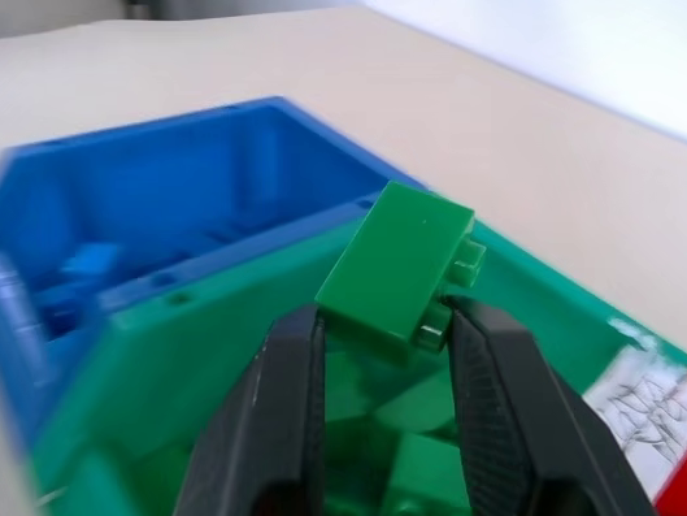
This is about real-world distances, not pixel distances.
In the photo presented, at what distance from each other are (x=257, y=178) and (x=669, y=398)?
0.230 meters

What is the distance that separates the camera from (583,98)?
55.4 cm

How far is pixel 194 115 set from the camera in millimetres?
272

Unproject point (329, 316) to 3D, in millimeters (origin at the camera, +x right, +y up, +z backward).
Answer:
(-3, -11, -96)

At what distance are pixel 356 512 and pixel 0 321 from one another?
14.6 cm

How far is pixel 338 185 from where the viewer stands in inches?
10.27

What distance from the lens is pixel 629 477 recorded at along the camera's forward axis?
57 millimetres

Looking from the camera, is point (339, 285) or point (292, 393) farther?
point (339, 285)

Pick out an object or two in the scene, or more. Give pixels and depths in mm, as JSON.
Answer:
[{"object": "small green brick", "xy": [398, 264], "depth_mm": 100}]

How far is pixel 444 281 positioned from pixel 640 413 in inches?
3.31

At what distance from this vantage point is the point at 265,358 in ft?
0.238

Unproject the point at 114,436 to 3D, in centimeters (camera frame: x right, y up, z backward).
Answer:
(-7.0, -5.5, -15.7)

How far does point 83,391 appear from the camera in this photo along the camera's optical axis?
0.485ft

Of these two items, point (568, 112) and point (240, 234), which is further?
point (568, 112)

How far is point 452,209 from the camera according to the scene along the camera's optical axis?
0.356 feet

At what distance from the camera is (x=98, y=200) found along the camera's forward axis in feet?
0.819

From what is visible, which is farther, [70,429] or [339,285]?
[70,429]

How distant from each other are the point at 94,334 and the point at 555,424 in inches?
5.36
